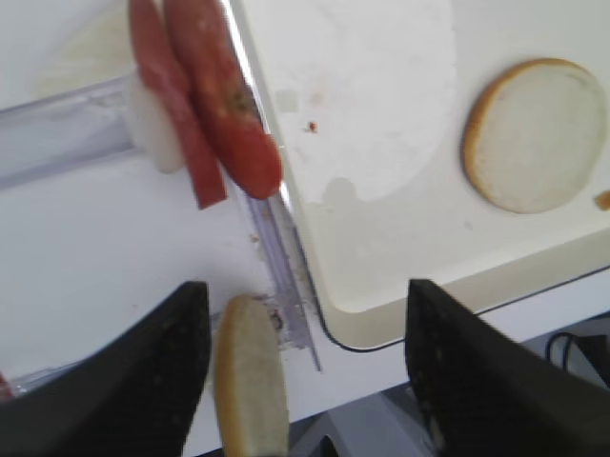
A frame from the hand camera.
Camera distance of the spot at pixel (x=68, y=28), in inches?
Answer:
8.1 in
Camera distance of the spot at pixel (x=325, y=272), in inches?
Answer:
10.9 in
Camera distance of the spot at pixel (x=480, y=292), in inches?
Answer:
11.5 in
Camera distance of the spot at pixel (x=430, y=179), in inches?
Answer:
10.7 in
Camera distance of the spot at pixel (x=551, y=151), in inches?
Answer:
10.5 in
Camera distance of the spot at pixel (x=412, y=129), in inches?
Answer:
10.1 in
